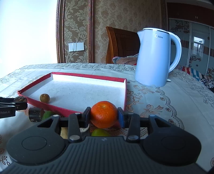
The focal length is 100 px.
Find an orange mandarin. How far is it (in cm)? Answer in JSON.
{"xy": [104, 113], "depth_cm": 11.8}
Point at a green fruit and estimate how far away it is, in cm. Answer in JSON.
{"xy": [100, 132], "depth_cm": 14.7}
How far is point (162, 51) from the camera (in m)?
0.318
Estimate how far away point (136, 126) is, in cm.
6.9
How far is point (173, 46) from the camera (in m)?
2.661
